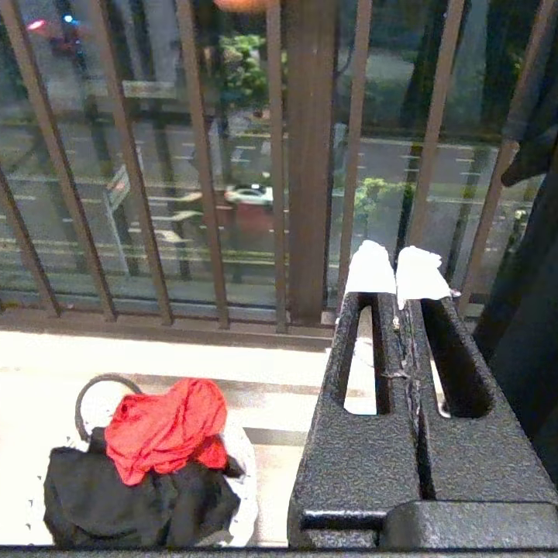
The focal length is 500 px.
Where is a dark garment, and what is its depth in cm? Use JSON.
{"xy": [138, 496], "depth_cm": 82.4}
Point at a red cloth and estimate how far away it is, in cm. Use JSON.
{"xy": [167, 423], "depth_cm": 87.6}
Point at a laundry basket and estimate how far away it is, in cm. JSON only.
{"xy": [243, 496], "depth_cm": 87.0}
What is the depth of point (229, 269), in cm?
109.4
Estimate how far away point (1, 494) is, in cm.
115.5
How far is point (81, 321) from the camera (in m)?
1.17
